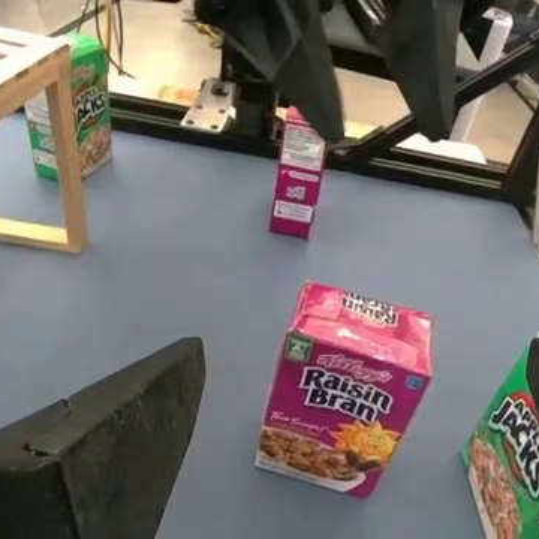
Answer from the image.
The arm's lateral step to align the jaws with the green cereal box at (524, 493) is 0.10m right.
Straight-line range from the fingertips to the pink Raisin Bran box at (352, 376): 0.12m.
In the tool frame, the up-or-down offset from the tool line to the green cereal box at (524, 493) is 0.14m down.
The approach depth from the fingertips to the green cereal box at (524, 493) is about 0.11m.
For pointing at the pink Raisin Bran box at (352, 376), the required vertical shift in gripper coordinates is down.
